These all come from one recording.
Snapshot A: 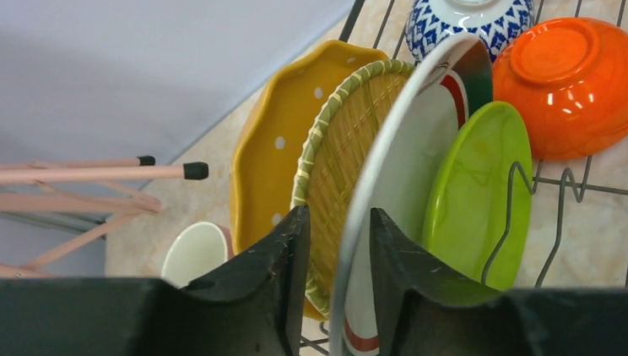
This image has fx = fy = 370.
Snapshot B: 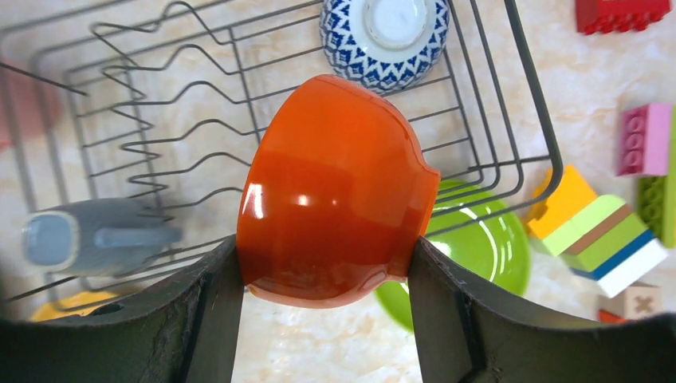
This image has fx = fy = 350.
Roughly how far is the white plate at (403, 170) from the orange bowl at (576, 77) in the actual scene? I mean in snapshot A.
approximately 5.5 inches
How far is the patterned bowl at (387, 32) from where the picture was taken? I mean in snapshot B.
approximately 10.4 inches
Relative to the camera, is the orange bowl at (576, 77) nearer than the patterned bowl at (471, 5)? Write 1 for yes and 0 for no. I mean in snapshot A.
1
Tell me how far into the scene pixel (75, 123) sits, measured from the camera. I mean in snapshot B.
approximately 14.0 inches
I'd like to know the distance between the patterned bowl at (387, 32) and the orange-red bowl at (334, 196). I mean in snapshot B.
approximately 7.9 inches
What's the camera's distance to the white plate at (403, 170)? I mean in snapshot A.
approximately 7.5 inches
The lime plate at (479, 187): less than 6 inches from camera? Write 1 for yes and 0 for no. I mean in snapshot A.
0
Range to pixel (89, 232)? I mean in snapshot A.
approximately 17.6 inches
